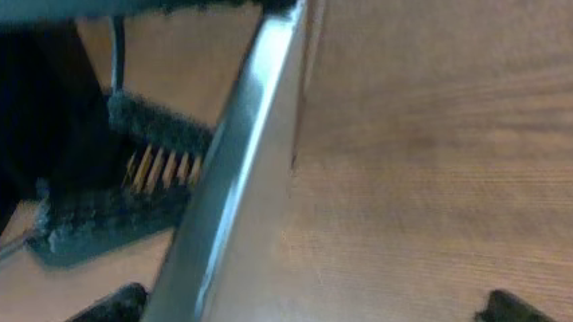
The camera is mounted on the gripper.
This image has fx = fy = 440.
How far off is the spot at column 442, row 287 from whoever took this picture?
23.5 centimetres.

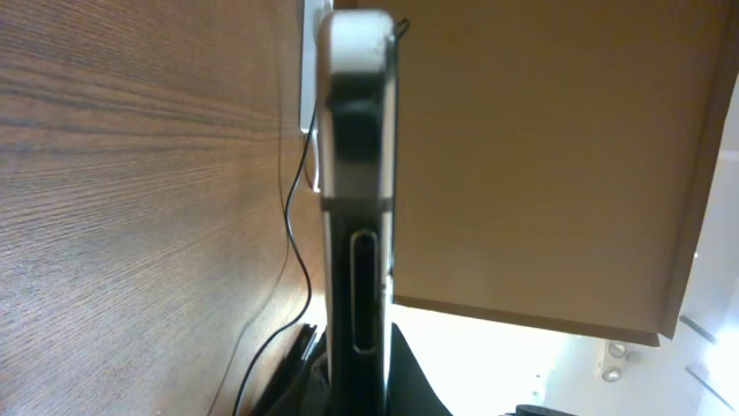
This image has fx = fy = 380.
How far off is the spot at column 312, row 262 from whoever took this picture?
61.3 centimetres.

